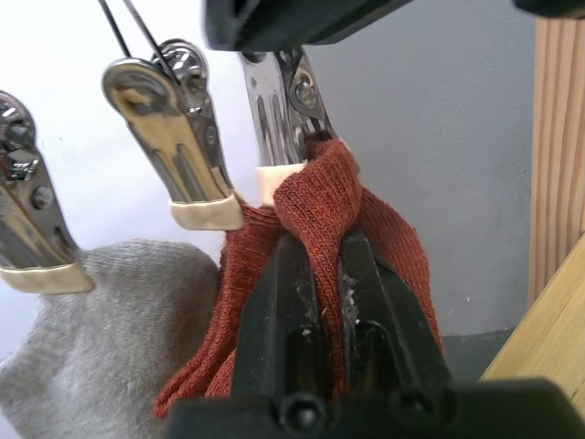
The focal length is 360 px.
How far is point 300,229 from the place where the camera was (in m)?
0.081

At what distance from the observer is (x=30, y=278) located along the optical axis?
0.106 meters

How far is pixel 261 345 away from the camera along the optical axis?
2.47 inches

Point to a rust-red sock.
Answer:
[391, 234]

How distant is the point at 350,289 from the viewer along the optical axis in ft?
0.230

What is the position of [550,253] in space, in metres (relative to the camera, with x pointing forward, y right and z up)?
(0.348, 0.248, -0.035)

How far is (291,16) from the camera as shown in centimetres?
6.5

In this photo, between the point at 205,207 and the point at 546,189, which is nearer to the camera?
the point at 205,207

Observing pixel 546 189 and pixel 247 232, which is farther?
pixel 546 189

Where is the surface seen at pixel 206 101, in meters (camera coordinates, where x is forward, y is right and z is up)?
(0.095, -0.024, 0.031)

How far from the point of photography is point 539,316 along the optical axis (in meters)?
0.252

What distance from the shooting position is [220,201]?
101mm

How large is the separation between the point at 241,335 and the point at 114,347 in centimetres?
6.2

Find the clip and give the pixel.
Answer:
[279,119]

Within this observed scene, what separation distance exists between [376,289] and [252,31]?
0.182 feet

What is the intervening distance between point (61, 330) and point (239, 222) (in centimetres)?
6.5

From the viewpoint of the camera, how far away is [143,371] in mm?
107
